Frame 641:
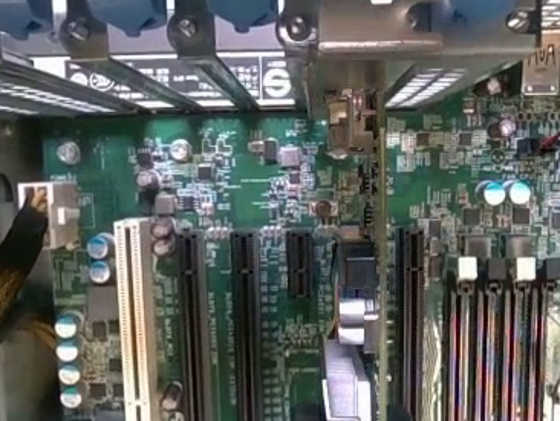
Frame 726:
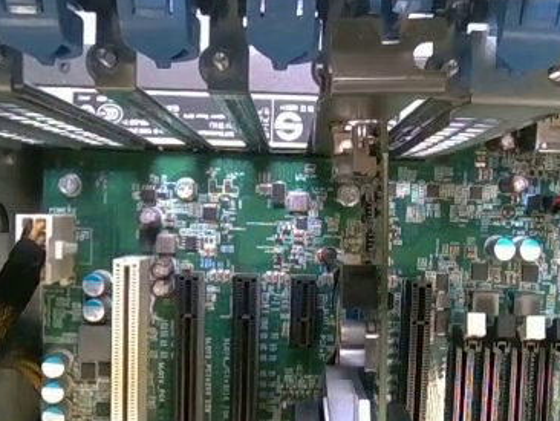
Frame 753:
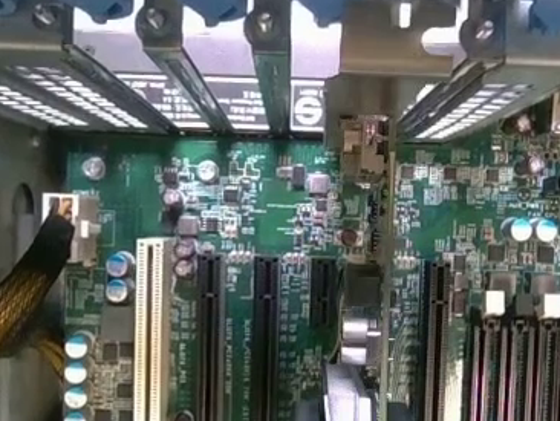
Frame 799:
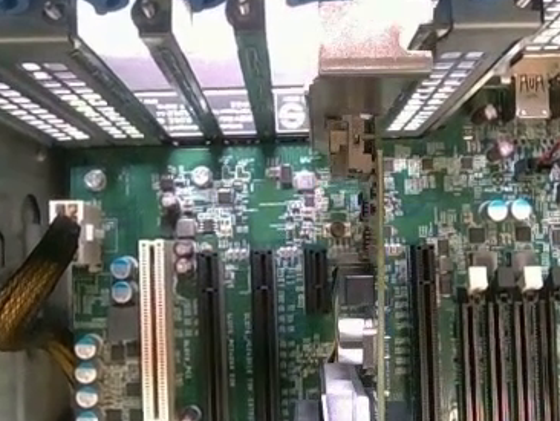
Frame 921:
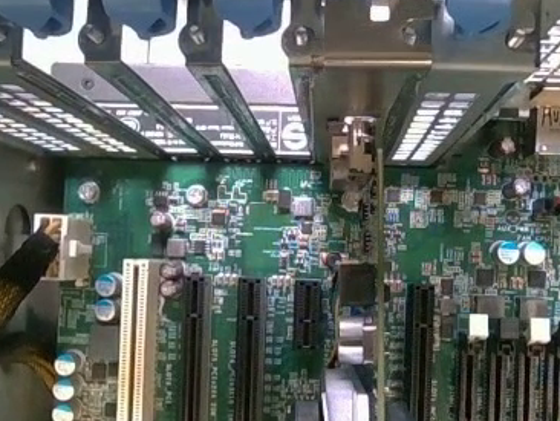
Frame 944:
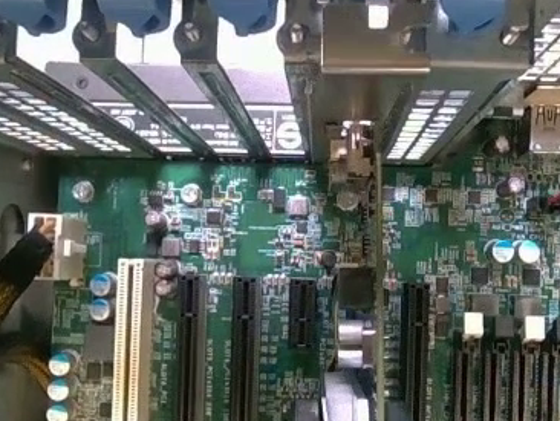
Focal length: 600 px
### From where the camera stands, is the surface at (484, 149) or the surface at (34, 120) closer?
The surface at (34, 120).

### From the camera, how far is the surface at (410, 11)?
Approx. 11.5 cm.

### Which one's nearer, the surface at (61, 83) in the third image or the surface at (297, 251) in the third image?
The surface at (61, 83) in the third image.

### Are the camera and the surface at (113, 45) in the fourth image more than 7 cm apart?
Yes.

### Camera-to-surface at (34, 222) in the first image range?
Approx. 18.1 cm.

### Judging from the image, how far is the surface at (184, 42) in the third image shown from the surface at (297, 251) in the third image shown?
Approx. 11.8 cm.

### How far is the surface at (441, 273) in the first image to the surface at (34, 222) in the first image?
Approx. 14.2 cm.

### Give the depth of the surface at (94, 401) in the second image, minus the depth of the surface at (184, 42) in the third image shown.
10.1 cm.

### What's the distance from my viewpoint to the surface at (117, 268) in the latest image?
Approx. 22.7 cm.

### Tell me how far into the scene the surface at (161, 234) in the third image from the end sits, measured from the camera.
Approx. 23.7 cm.

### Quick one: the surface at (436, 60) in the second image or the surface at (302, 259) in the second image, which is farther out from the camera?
The surface at (302, 259) in the second image.

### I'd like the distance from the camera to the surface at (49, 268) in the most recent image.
Approx. 20.5 cm.

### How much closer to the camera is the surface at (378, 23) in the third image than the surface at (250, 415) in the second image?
10.1 cm.

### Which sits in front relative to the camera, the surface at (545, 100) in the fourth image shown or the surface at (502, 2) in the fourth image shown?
The surface at (502, 2) in the fourth image shown.

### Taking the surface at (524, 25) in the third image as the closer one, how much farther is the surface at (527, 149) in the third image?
Approx. 10.8 cm.

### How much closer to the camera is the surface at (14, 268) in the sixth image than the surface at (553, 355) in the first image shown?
5.4 cm.

